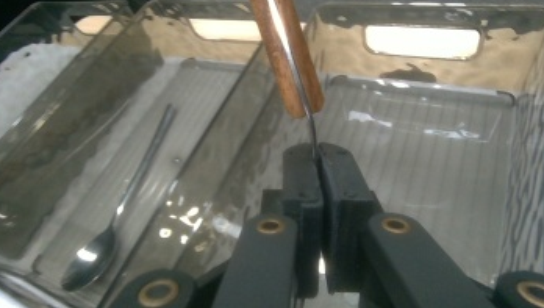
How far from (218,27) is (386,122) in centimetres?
18.5

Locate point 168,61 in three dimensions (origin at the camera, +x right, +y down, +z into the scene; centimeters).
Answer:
(-12.0, -10.7, 39.3)

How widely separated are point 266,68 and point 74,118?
17.7 cm

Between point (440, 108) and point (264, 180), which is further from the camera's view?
point (440, 108)

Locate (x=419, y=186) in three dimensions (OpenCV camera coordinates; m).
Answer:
(0.104, 0.023, 0.236)

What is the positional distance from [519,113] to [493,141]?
25 millimetres

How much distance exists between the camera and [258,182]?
0.226 meters

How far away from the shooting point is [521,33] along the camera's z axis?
0.703 ft

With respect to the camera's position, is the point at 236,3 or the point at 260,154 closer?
the point at 260,154

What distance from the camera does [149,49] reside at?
0.366 metres

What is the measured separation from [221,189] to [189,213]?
0.125ft

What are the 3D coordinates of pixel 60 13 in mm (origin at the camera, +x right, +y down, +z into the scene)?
(-255, -170, 411)

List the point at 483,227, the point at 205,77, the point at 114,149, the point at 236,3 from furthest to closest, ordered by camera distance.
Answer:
the point at 205,77
the point at 114,149
the point at 236,3
the point at 483,227

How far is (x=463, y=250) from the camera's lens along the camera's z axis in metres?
0.206

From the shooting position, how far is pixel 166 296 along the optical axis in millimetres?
57

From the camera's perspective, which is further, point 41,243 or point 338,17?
point 41,243

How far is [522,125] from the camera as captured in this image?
0.692 ft

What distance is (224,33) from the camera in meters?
0.335

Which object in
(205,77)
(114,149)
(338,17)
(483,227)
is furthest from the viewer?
(205,77)

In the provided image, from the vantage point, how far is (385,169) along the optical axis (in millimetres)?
250

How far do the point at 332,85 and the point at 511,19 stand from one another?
0.142 metres

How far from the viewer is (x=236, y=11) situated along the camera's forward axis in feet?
0.991

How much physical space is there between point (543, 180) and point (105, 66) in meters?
0.340
